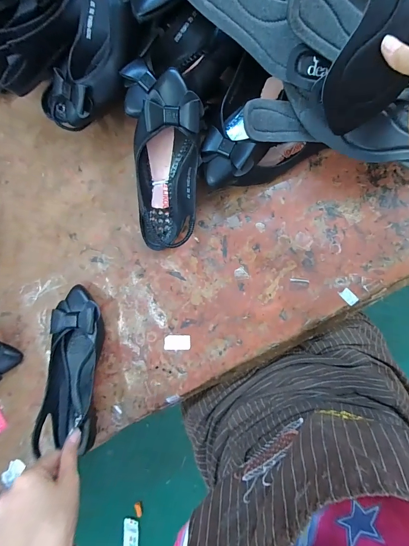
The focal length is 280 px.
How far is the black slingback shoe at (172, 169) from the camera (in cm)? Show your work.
Edge pixels: (172, 68), (158, 250)
Physical size across the line of sight ~ 25.5 cm
Size in pixels = sqrt((172 - 158)**2 + (250 - 68)**2) = 183 px
Depth = focal length * physical size / size in pixels = 280 * 25.5 / 183 = 39.0 cm
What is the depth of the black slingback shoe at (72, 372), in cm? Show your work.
Edge pixels: (76, 285), (62, 447)
Physical size across the line of sight ~ 24.4 cm
Size in pixels = sqrt((76 - 62)**2 + (447 - 285)**2) = 163 px
Depth = focal length * physical size / size in pixels = 280 * 24.4 / 163 = 41.9 cm
